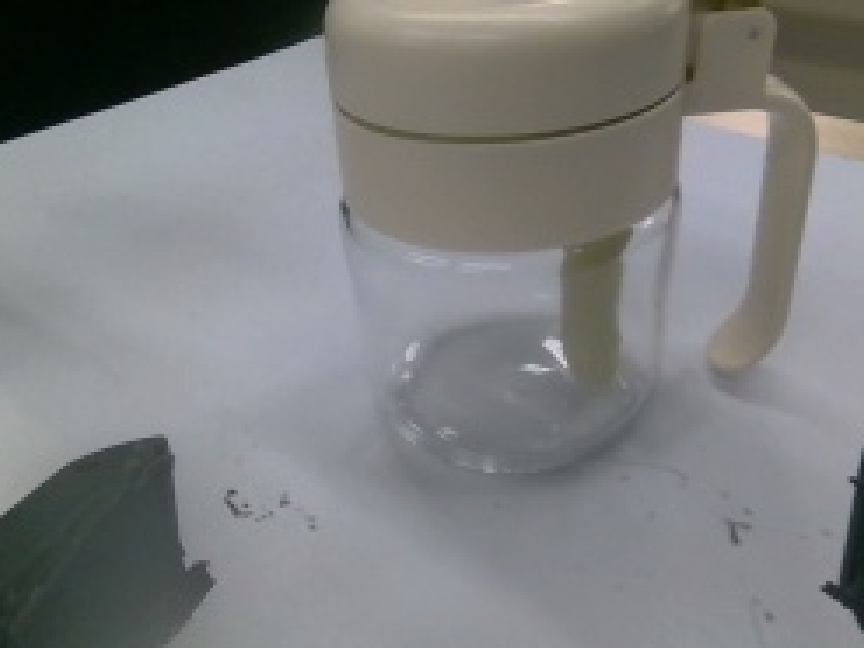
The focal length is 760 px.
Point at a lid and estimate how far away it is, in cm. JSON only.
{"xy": [449, 68], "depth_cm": 13.9}
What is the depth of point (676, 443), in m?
0.21
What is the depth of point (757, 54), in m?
0.17
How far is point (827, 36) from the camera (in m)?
1.26
